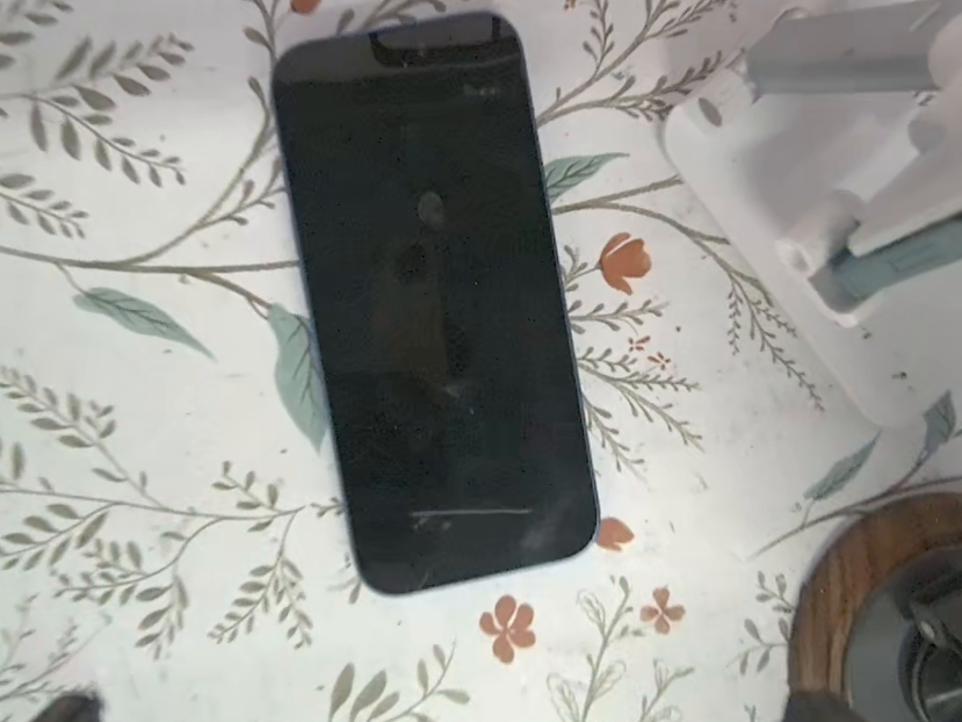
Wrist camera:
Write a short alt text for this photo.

Smartphone lying on a floral-patterned surface

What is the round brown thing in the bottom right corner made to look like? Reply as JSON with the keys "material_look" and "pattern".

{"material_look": "wood", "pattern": "visible grain"}

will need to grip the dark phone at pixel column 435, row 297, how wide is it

7.1 centimeters.

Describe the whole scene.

A smartphone with a dark screen lies on a white surface printed with leafy branches and orange flowers. At the upper right is a pale plastic item with grey and blue-grey parts, and at the lower right is a round wooden-looking object with something dark in its middle. Dark tips poke in along the bottom edge of the view.

